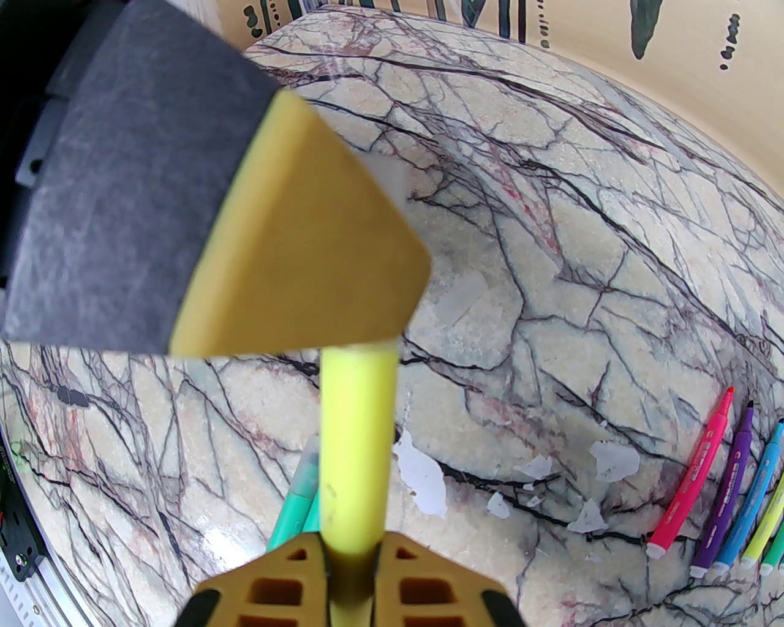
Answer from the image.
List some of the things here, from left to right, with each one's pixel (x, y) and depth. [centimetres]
green marker: [296, 506]; 20.2 cm
green marker: [312, 524]; 19.6 cm

